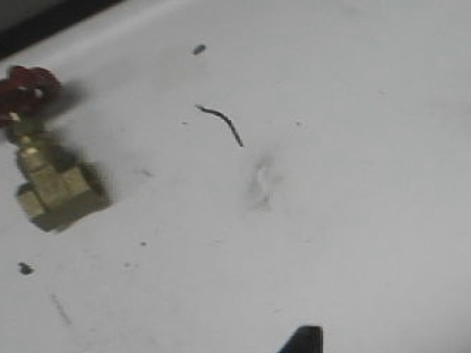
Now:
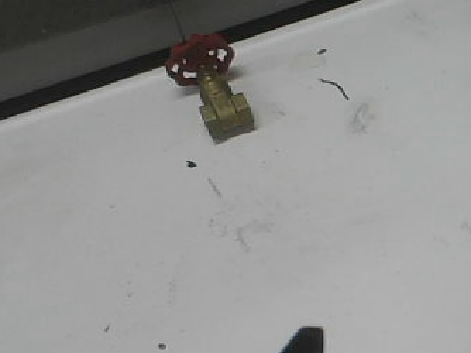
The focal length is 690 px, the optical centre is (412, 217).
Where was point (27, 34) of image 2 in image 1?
out of view
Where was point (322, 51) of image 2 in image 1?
[200, 48]
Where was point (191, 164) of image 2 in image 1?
[25, 269]
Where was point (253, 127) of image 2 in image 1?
[107, 201]
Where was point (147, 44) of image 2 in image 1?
out of view
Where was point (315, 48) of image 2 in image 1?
[189, 43]
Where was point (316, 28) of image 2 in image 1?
[191, 1]
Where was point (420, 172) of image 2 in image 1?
[348, 282]
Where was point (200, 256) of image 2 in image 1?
out of view
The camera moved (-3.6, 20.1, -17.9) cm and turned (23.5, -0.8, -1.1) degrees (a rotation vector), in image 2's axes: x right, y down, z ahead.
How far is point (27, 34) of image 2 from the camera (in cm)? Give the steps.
In image 1: out of view, so can't triangulate
Depth by eye ≈ 49.5 cm
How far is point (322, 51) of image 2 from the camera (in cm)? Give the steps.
In image 1: (200, 48)
Lens distortion: small
With the camera's turn undone = (200, 48) rotated by (-23.5, 0.8, 1.1) degrees = (214, 332)
Shift in y = 332 - 51 = 281 px
Pixels from centre = 332 - 217 = 115 px
Depth = (focal length · move down - pixels from centre · move ahead) / shift = (690 · 20.1 - 115 · (-17.9)) / 281 = (13869 - (-2058.5)) / 281 = 15927.5 / 281 = 56.7 cm
